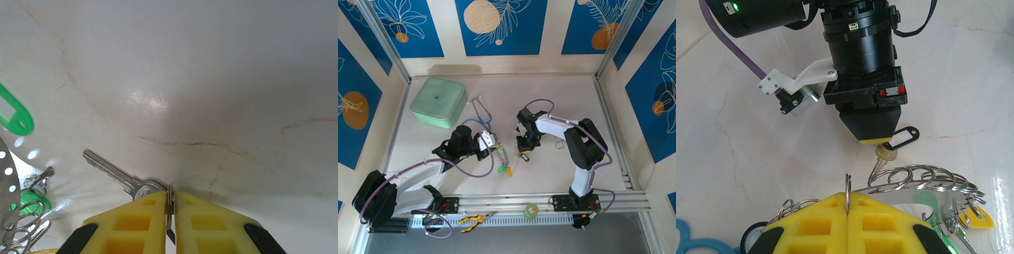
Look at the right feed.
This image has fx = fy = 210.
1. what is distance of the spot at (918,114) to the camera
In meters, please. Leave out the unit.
0.277
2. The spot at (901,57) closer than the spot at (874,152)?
no
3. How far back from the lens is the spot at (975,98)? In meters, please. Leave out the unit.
0.277
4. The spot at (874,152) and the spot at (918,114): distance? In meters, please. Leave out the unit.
0.081
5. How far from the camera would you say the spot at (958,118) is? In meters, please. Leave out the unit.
0.263
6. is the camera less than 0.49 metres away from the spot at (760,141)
yes
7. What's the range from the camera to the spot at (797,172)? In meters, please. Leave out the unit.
0.258
